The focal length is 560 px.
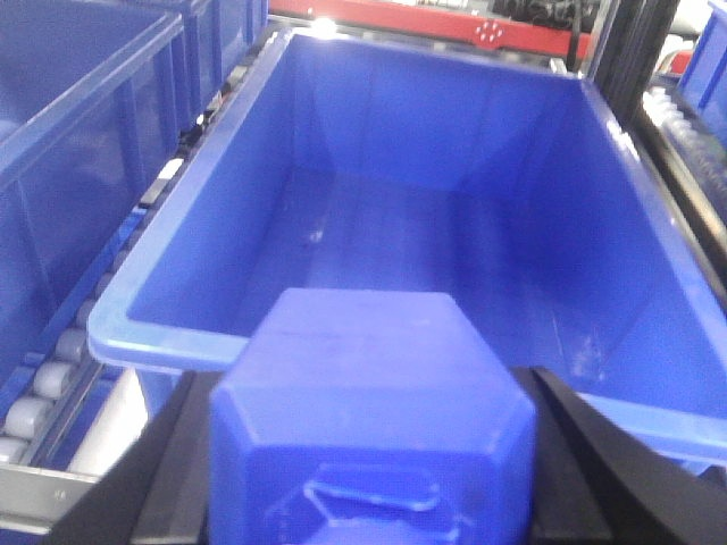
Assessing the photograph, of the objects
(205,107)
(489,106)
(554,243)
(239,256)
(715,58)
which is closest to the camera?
(239,256)

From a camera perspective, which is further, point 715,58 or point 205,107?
point 715,58

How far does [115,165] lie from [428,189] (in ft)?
1.159

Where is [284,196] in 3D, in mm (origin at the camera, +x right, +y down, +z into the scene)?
(-90, -65, 641)

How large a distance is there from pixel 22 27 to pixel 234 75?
27.9cm

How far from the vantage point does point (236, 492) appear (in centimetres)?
6.4

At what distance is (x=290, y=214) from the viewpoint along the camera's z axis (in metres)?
0.621

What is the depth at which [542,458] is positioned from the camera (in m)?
0.083

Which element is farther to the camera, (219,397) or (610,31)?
(610,31)

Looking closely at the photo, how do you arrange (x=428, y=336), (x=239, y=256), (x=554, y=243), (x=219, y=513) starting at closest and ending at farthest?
(x=219, y=513)
(x=428, y=336)
(x=239, y=256)
(x=554, y=243)

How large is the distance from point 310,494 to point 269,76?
50.4 centimetres

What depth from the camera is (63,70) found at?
687mm

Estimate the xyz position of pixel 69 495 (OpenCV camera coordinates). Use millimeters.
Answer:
(-190, 158, 367)

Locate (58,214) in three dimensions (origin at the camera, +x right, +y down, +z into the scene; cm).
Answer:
(-23.9, -3.1, 44.3)

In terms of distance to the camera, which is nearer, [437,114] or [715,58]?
[437,114]

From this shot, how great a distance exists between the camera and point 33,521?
1.248 ft

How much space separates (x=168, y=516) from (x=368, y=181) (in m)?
0.635

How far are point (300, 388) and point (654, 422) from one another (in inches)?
9.99

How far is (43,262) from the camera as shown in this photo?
1.413 ft

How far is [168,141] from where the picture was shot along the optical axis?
643 millimetres

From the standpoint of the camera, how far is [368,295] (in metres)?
0.112

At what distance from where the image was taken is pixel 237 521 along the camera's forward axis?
64mm
